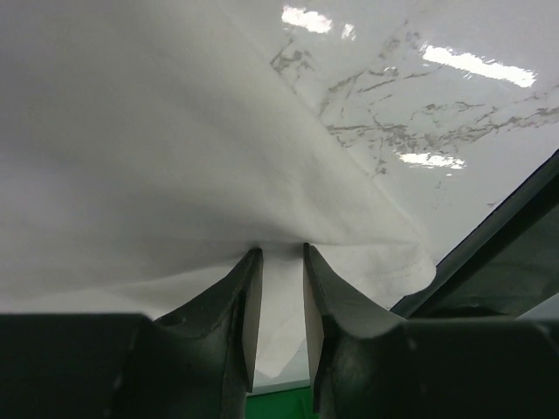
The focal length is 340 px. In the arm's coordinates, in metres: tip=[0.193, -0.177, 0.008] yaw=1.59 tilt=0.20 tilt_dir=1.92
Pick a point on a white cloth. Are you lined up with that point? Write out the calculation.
White cloth: pixel (160, 154)
Spot straight below the gripper: (279, 249)
Gap right in the picture: about -0.036 m
Gap up in the picture: about 0.058 m
Picture right, in the arm's axes = (cos(yaw), sin(yaw)) = (cos(1.59), sin(1.59)) = (-0.019, 1.000)
Picture up, in the arm's axes = (-sin(yaw), cos(yaw)) = (-1.000, -0.019)
Move = gap right * picture right + gap up * picture up = -0.036 * (-0.019, 1.000) + 0.058 * (-1.000, -0.019) = (-0.057, -0.037) m
Target = tip + move = (0.193, -0.177) + (-0.057, -0.037) = (0.136, -0.214) m
Distance to move = sqrt((-0.057)^2 + (-0.037)^2) = 0.068 m
Lined up (within 0.02 m)? 0.068 >= 0.02, so no
